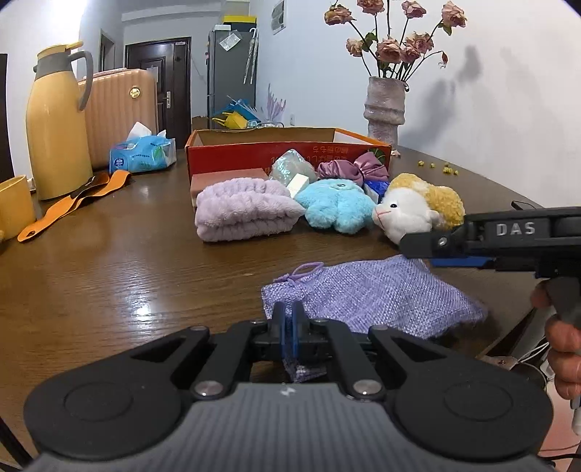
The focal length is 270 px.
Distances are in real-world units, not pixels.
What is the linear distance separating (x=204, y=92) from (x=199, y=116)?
443 millimetres

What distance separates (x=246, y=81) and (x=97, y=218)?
3086 millimetres

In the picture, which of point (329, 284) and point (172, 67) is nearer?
point (329, 284)

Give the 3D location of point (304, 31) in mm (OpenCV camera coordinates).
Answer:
(113, -1539, 1530)

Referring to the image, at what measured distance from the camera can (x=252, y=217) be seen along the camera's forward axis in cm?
25.2

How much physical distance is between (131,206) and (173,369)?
0.35 m

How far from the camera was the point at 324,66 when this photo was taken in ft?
4.74

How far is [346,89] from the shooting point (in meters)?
1.30

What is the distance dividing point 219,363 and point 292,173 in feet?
0.97

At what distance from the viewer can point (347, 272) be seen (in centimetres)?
19.1

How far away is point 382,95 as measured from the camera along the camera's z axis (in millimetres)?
713

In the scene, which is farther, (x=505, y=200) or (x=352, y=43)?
(x=352, y=43)

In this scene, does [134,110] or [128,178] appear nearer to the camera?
[128,178]

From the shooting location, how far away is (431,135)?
2.759ft

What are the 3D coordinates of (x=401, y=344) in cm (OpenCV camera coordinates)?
(3.9, 3.5, 8.3)

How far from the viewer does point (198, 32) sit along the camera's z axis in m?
3.39

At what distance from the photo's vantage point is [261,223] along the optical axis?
26.3cm
